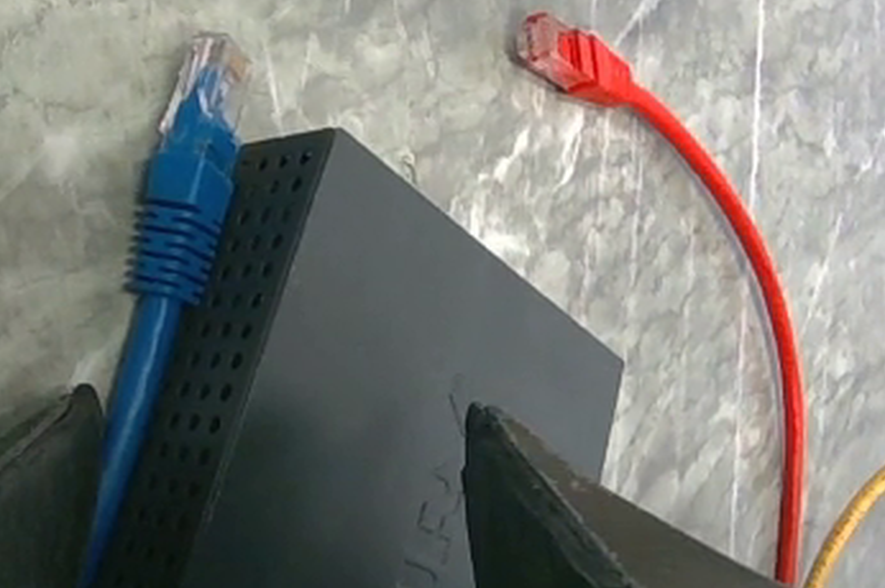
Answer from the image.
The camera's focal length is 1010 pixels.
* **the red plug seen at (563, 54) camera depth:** 23.6 centimetres.
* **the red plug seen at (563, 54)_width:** 1.5 centimetres.
